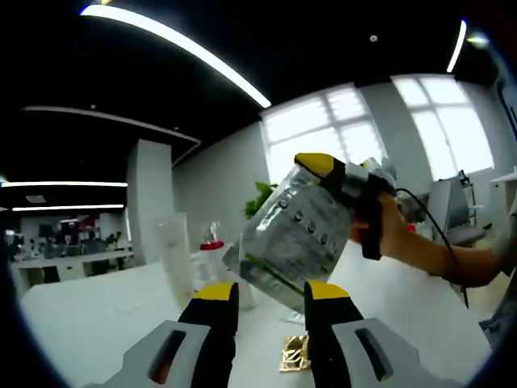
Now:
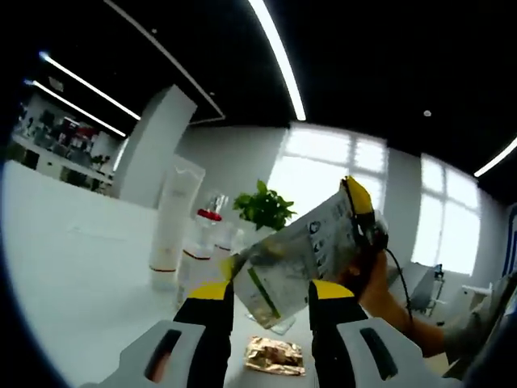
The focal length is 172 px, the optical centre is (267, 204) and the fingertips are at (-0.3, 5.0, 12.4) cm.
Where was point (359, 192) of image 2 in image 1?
[312, 160]
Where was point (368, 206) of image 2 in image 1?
[330, 165]
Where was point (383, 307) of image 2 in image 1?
[412, 251]
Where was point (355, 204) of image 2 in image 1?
[315, 170]
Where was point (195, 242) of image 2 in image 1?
[198, 280]
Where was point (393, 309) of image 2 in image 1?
[426, 248]
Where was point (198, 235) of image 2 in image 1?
[198, 274]
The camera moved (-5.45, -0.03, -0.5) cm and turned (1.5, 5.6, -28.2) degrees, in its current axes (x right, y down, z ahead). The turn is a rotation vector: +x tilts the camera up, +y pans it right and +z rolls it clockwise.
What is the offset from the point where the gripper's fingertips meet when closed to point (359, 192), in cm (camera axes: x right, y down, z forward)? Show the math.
In image 1: (312, 160)
Lens distortion: too large to triangulate
Depth by eye: about 17.4 cm
Right of the camera: about 10.4 cm
Down from the camera: about -1.3 cm
Offset = (right, down, depth) - fingertips = (10.4, -1.3, 17.4) - (-0.3, 5.0, 12.4) = (10.7, -6.3, 5.0) cm
Between the fingers? no
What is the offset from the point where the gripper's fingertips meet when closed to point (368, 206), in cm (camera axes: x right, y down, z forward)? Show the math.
In image 1: (330, 165)
Lens distortion: too large to triangulate
Depth by eye: about 17.6 cm
Right of the camera: about 11.9 cm
Down from the camera: about 0.3 cm
Offset = (right, down, depth) - fingertips = (11.9, 0.3, 17.6) - (-0.3, 5.0, 12.4) = (12.2, -4.7, 5.2) cm
Between the fingers? no
